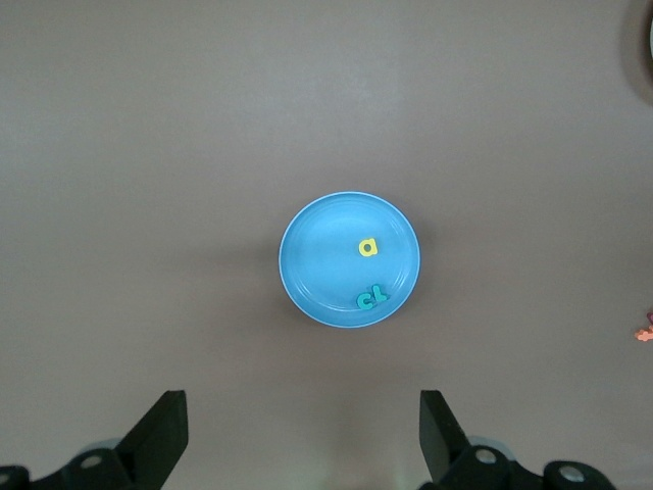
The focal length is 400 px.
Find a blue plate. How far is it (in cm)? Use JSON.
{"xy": [350, 247], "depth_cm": 57.1}
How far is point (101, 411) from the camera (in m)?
0.634
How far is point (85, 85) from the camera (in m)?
0.524
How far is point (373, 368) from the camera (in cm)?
61.8
